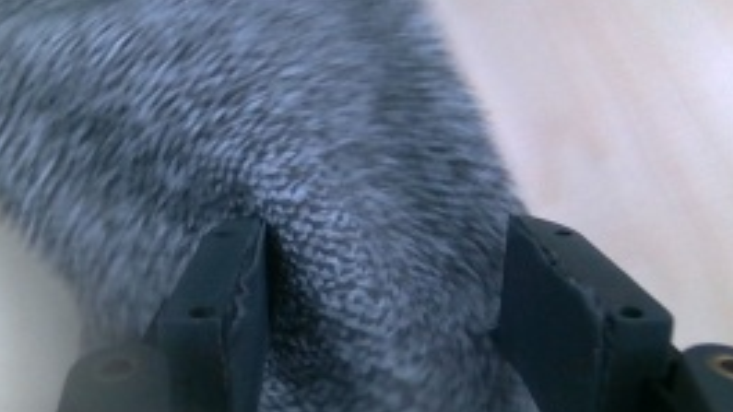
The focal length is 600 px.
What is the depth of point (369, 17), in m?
0.114
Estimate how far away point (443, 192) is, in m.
0.098
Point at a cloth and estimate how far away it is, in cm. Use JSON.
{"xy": [233, 89], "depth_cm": 9.8}
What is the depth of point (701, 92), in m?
0.168
